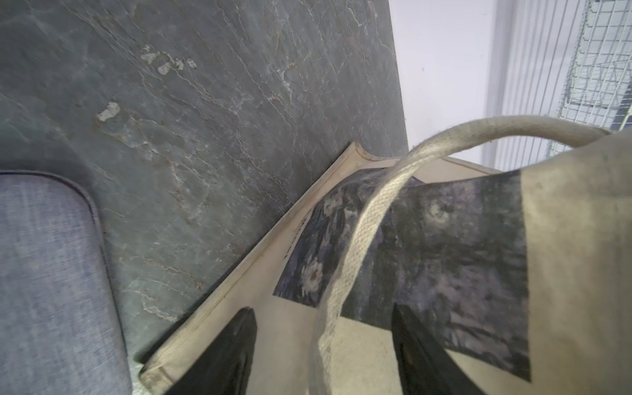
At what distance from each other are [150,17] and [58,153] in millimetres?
104

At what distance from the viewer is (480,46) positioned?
0.415 metres

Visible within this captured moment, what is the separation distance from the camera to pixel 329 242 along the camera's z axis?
0.569 feet

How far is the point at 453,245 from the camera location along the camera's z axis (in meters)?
0.123

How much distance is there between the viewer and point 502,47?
1.315 ft

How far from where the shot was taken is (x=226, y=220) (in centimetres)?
21.9

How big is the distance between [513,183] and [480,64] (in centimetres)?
44.9

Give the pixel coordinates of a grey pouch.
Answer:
[44,273]

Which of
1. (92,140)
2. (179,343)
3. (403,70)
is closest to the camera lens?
(92,140)

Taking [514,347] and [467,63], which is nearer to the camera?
[514,347]

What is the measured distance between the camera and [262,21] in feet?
0.731

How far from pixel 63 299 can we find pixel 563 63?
655 mm

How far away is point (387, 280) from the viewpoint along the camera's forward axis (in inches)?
5.38

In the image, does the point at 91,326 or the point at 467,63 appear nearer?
the point at 91,326

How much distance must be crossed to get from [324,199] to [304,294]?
85 millimetres

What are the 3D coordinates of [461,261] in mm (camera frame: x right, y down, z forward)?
(75, 33, 118)

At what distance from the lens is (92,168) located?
0.470 ft

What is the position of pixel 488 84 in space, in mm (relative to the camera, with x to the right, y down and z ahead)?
(341, -208, 447)
